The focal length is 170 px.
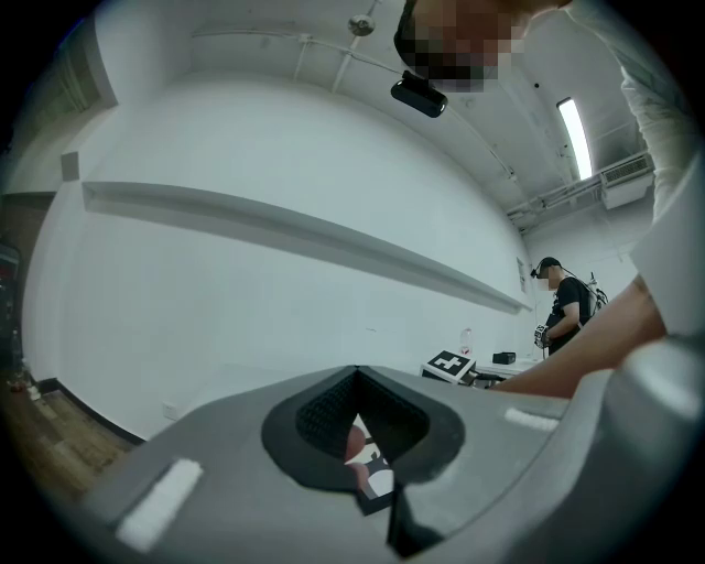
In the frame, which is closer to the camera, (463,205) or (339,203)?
(339,203)

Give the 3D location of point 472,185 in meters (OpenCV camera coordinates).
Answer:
(1.515, -1.254, 1.706)

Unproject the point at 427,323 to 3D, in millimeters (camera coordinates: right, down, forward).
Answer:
(530, 298, 1128)

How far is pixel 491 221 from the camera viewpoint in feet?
5.721

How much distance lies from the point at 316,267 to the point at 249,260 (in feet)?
1.128

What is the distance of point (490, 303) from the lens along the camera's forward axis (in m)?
1.592

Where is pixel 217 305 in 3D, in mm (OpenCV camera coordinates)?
(-635, 108, 637)

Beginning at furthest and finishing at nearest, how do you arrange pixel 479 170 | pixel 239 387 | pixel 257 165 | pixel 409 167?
pixel 479 170, pixel 409 167, pixel 257 165, pixel 239 387

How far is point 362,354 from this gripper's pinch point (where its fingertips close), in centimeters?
86.1

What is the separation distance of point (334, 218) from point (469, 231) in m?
1.362

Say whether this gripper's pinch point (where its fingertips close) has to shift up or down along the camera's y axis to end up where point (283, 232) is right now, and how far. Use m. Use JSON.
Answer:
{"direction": "up", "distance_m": 0.317}

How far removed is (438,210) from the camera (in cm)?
122.5

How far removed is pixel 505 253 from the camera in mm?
1770

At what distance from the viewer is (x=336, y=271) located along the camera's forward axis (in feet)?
2.994

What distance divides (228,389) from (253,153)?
1113 mm

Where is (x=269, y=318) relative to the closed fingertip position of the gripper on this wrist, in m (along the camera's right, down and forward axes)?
(-0.415, 0.121, 0.621)

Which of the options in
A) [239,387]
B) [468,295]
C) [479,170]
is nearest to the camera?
[239,387]

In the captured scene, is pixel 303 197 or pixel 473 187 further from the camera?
pixel 473 187

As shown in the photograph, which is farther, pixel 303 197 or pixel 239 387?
pixel 303 197

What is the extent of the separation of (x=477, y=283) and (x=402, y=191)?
109.0 cm

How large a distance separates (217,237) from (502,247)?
2.898 meters

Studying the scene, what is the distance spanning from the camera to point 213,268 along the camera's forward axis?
653 millimetres

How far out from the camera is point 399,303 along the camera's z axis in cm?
105.1

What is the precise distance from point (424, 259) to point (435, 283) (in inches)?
11.24

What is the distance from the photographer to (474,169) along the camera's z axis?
1.670 m

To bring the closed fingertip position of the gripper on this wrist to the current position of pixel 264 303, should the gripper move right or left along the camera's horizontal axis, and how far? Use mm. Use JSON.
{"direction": "left", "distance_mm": 437}

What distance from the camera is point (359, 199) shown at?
90.9 cm
